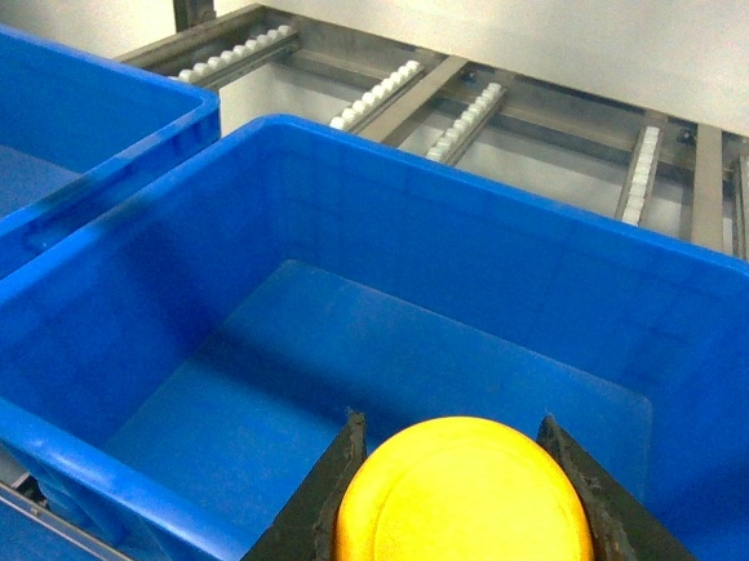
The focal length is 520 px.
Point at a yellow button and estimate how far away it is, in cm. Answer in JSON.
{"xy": [462, 525], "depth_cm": 7.2}
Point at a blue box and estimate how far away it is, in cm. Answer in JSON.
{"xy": [178, 357], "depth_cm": 44.8}
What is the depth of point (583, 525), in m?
0.072
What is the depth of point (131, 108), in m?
0.509
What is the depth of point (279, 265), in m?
0.542
